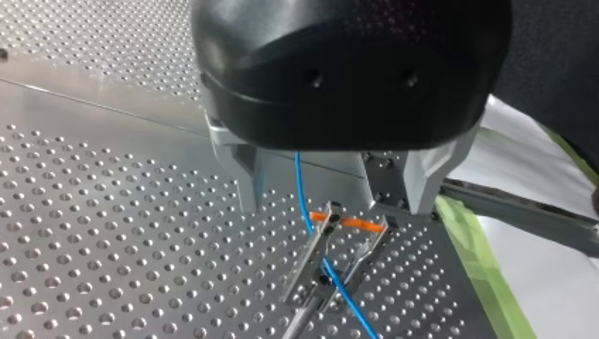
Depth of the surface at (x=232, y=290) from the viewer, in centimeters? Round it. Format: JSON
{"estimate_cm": 33}
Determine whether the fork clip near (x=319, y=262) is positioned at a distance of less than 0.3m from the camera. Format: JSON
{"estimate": true}
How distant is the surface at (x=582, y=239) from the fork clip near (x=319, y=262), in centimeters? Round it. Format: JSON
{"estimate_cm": 58}
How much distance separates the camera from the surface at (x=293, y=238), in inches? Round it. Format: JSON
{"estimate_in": 16}
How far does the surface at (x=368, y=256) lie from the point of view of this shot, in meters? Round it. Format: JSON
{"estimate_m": 0.19}
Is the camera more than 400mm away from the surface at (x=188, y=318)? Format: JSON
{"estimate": false}
